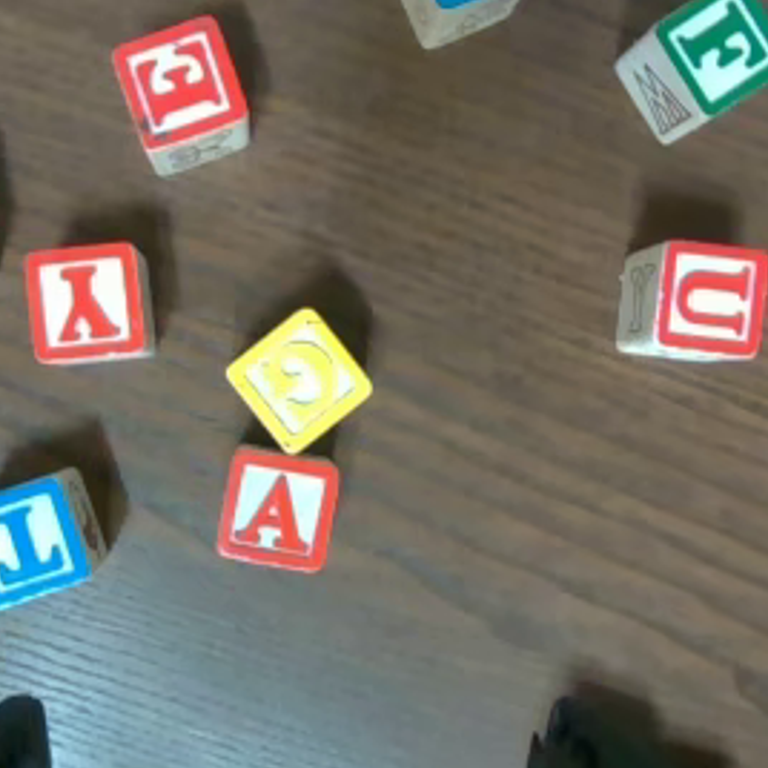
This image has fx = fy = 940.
will need to grip the plain yellow-faced cube @ (296, 376), how wide is it
(in cm) ~3.1 cm
Estimate how far from the lens the plain yellow-faced cube @ (296, 376) is. (in cm) ~25.6 cm
